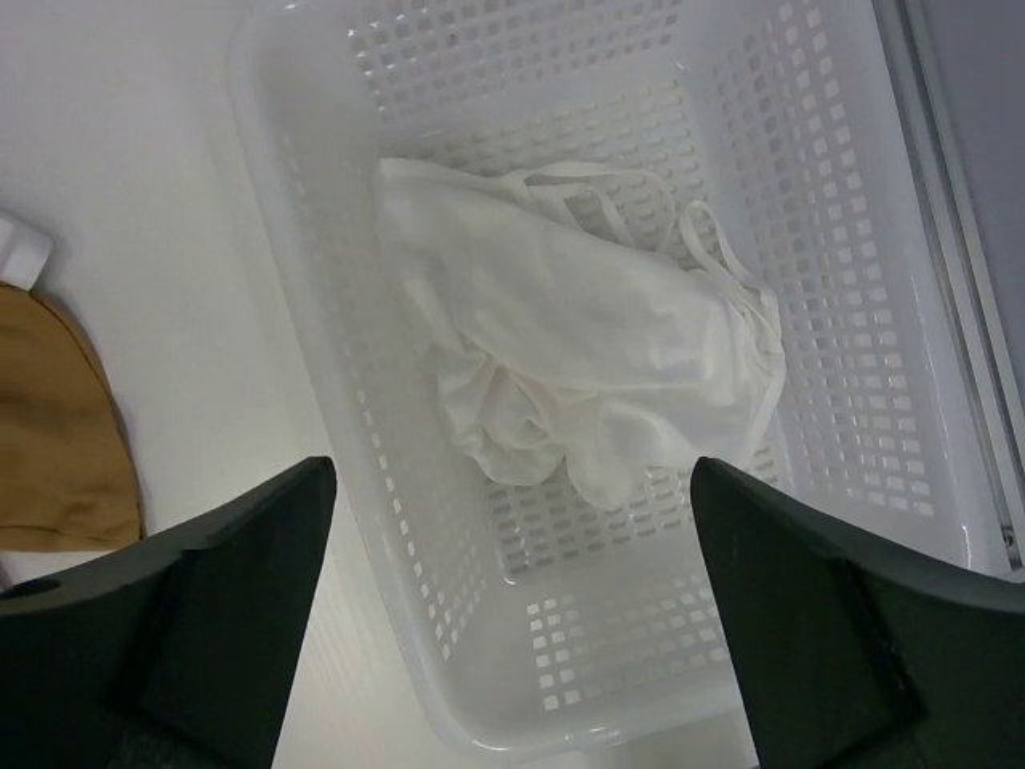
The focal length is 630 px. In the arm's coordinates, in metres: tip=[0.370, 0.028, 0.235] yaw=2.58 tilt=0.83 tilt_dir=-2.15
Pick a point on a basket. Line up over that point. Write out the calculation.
Basket: at (556, 620)
Spot straight below the gripper: (511, 412)
Offset right in the picture ≈ 0.024 m
Offset up in the picture ≈ -0.116 m
Picture right, in the arm's axes = (cos(yaw), sin(yaw)) = (cos(2.58), sin(2.58)) = (-0.846, 0.533)
Picture up, in the arm's axes = (-sin(yaw), cos(yaw)) = (-0.533, -0.846)
Move = offset right × picture right + offset up × picture up = 0.024 × (-0.846, 0.533) + (-0.116) × (-0.533, -0.846) = (0.042, 0.111) m
Goal = tip + move = (0.370, 0.028) + (0.042, 0.111) = (0.412, 0.139) m
Length of the move = √(0.042² + 0.111²) = 0.119 m
Lined up already (within 0.02 m)? 0.119 ≥ 0.02, so no
